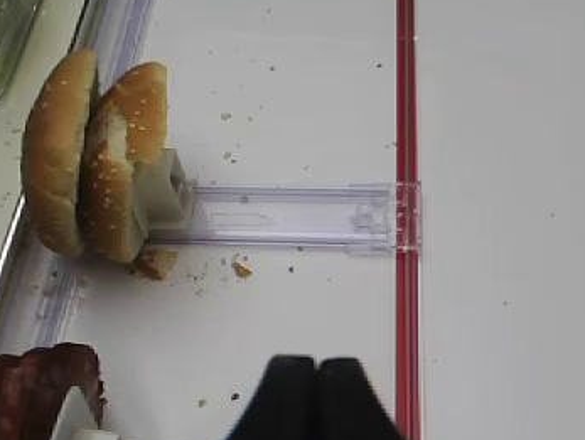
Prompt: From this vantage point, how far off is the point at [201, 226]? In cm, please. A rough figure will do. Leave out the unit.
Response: 40

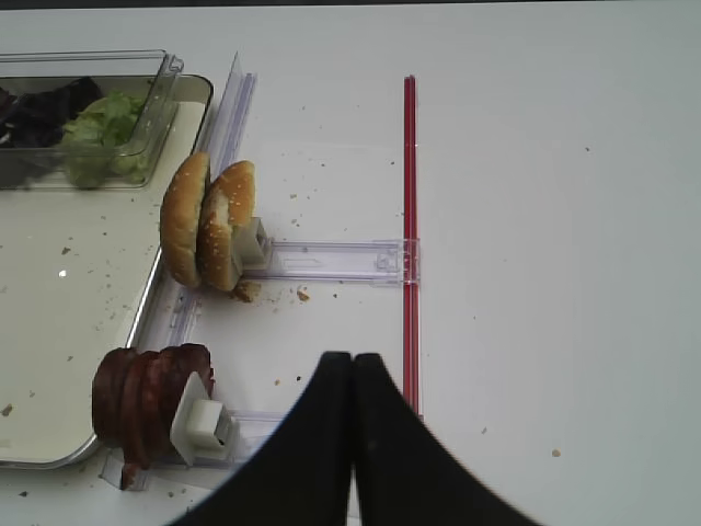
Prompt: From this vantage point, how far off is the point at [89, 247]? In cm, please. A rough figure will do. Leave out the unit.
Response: 42

